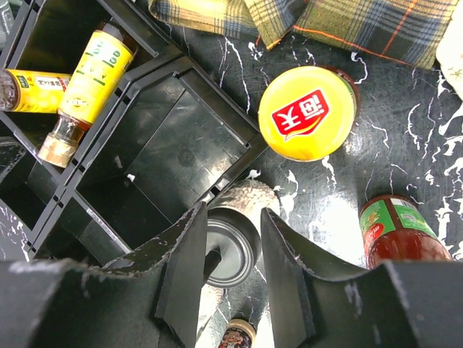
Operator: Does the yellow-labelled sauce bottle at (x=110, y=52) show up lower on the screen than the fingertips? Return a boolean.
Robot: False.
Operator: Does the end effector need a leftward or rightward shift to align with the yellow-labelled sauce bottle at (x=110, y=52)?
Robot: Confirmed: left.
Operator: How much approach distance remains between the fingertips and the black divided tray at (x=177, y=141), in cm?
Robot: 16.2 cm forward.
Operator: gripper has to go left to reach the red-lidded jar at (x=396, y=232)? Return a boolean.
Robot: false
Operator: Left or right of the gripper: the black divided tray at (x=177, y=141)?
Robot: From what I can see, left.
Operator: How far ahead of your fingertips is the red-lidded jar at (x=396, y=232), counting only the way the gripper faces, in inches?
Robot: It's 0.6 in.
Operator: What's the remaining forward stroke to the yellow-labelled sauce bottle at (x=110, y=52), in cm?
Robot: It's 19.8 cm.
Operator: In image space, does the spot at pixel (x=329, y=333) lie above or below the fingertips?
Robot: In the image, the spot at pixel (x=329, y=333) is below the fingertips.
